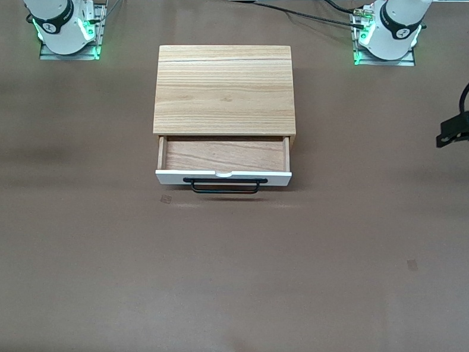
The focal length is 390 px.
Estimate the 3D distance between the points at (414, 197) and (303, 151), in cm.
33.8
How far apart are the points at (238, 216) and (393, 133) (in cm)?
53.5
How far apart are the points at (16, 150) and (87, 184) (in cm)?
24.8
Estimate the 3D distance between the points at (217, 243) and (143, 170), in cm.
31.0
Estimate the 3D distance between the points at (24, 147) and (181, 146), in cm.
50.8
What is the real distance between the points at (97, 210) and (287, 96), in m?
0.609
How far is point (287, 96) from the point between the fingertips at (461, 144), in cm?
41.5
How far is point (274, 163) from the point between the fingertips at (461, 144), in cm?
43.0
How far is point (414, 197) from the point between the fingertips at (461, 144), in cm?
44.7
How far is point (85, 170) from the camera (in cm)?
114.0
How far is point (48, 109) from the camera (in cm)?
120.7
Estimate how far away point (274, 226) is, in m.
1.085
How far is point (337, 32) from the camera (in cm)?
129.8
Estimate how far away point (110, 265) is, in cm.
104.9
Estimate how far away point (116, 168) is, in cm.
114.4
